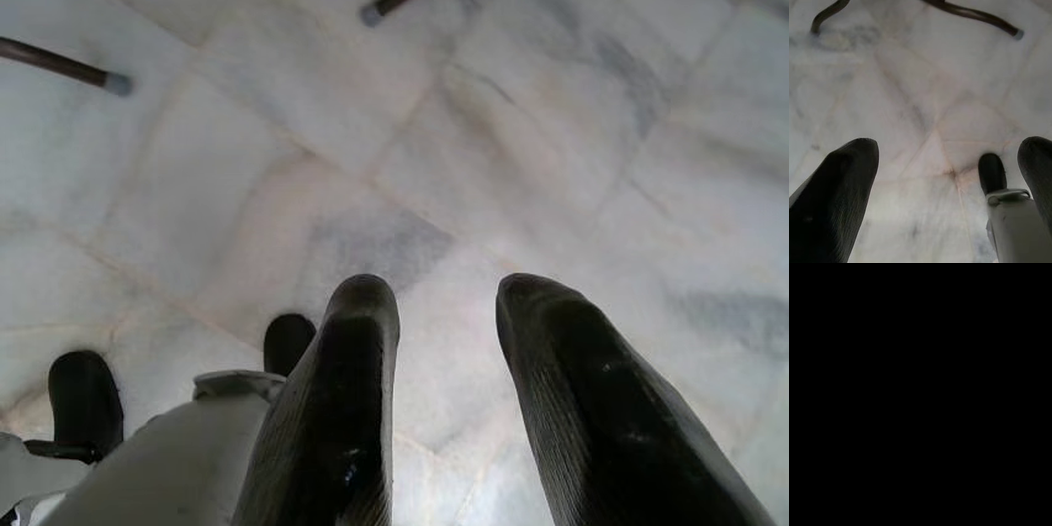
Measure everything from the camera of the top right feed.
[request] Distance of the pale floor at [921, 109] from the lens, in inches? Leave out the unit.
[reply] 26.8
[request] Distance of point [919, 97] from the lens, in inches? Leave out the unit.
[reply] 26.9
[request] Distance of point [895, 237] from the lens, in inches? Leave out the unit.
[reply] 27.7
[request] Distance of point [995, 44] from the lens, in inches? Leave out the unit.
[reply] 24.7
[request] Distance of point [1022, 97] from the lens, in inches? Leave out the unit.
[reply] 24.1
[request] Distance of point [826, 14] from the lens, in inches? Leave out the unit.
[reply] 26.5
